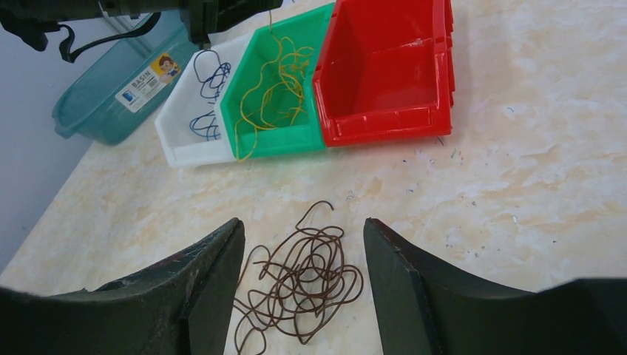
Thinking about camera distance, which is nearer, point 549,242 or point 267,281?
point 549,242

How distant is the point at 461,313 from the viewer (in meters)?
0.056

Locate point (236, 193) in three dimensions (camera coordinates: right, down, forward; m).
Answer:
(-0.095, 0.017, 0.396)

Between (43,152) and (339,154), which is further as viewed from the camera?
(43,152)

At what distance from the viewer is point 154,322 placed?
0.207 feet

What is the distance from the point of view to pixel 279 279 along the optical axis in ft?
0.985

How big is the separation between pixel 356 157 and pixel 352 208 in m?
0.061

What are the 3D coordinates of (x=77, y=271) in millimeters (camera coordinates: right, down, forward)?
(-350, 135, 467)

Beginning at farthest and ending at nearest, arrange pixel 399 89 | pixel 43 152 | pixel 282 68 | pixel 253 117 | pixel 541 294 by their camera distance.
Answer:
pixel 43 152 → pixel 282 68 → pixel 253 117 → pixel 399 89 → pixel 541 294

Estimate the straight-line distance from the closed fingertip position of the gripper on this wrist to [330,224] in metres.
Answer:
0.164

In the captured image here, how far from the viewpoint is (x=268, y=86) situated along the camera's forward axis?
1.408ft

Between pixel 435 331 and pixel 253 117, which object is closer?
pixel 435 331

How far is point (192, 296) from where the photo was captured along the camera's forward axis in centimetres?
8.3

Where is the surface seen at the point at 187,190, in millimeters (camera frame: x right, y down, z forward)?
(-177, 15, 447)

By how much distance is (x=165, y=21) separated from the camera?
2.456 feet

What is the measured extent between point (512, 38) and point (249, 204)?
33.6 cm

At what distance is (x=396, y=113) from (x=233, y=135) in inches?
7.47

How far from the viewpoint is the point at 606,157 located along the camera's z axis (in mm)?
232

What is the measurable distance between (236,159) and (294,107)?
10.5cm

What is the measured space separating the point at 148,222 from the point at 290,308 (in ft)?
0.907

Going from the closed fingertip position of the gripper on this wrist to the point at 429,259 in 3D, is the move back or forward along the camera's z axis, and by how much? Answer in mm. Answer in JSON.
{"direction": "back", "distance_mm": 56}

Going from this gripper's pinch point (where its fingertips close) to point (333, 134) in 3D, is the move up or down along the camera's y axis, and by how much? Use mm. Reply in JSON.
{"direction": "up", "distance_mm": 65}

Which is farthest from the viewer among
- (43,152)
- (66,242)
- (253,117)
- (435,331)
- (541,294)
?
(43,152)

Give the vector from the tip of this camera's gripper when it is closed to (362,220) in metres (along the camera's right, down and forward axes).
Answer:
(0.049, 0.017, 0.147)

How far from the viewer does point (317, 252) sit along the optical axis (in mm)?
300

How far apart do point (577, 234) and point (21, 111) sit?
2.958 feet

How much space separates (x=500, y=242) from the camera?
0.767 feet
